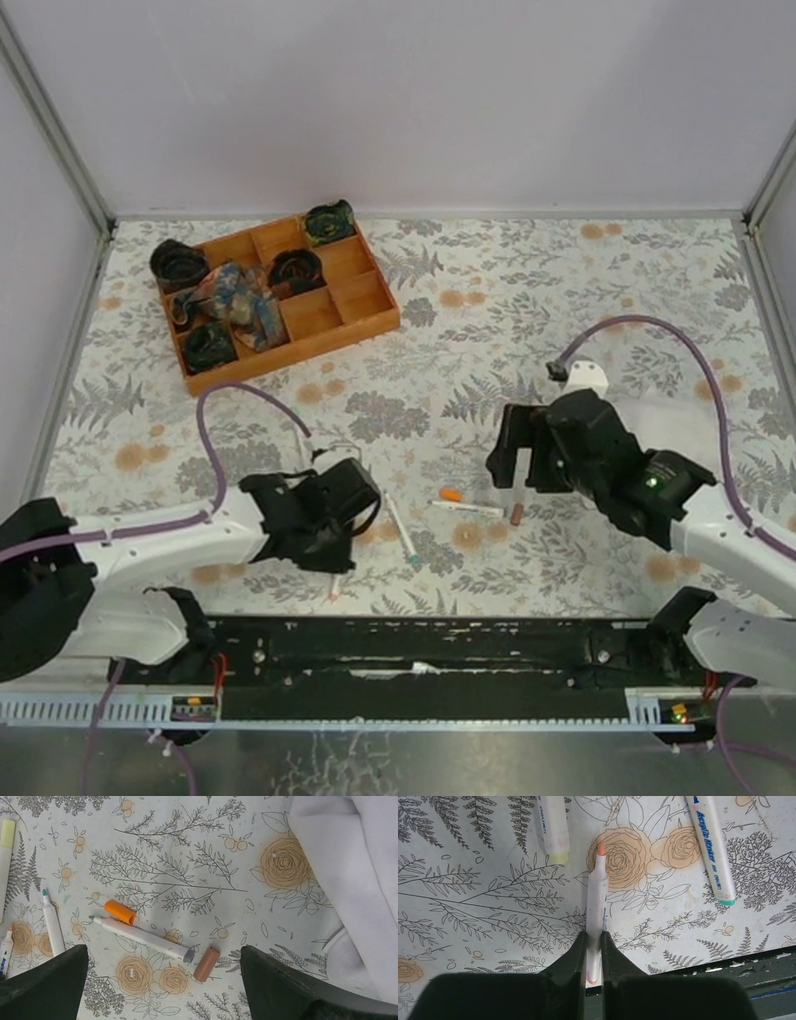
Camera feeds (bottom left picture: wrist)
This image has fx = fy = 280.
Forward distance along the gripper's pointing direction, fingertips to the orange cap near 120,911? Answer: I'd say 9.2cm.
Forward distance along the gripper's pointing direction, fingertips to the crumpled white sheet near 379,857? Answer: I'd say 6.9cm.
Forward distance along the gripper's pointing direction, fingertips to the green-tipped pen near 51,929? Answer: I'd say 9.5cm.
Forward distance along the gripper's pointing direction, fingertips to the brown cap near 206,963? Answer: I'd say 4.3cm.
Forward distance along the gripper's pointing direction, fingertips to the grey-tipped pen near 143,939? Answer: I'd say 6.8cm.
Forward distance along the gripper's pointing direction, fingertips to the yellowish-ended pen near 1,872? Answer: I'd say 16.0cm.
